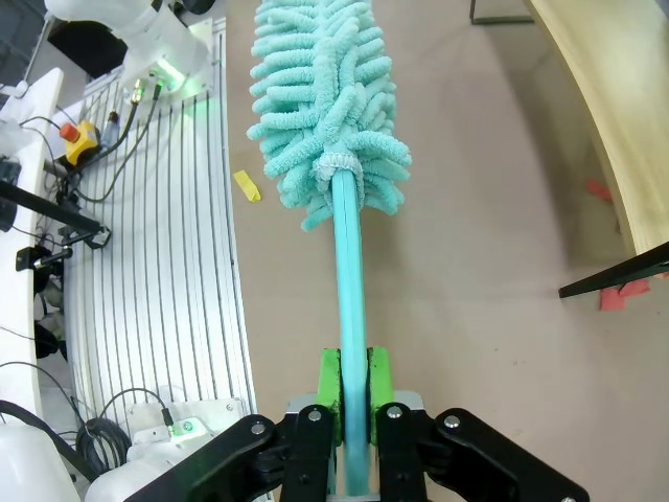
Q1. How far away from the viewer does pixel (101,33) sit?
Options: 34.2 cm | 56.1 cm | 151.5 cm | 92.2 cm
A1. 151.5 cm

Q2. what depth is pixel (377,294) at
Options: 40.9 cm | 10.9 cm | 79.4 cm | 21.1 cm
A2. 40.9 cm

Q3. Range to pixel (159,103)?
Options: 115.8 cm | 68.9 cm
A3. 68.9 cm

Q4. Measure how far pixel (640,174) and pixel (603,327) are from each other.
Options: 6.6 cm | 20.0 cm | 3.8 cm | 11.5 cm
A4. 20.0 cm

Q5. Is pixel (630,172) at a shallower depth than pixel (60,36)?
Options: No | Yes
A5. Yes

Q6. So how far away from us is pixel (603,327) in this picture?
Options: 34.6 cm | 73.2 cm
A6. 34.6 cm

Q7. How far from the camera would you say pixel (640,174) is?
Options: 22.3 cm | 34.1 cm | 52.2 cm
A7. 22.3 cm

Q8. Can you measure pixel (159,103) to pixel (630,172)?
Options: 80.0 cm | 359.7 cm | 37.8 cm | 169.7 cm
A8. 80.0 cm

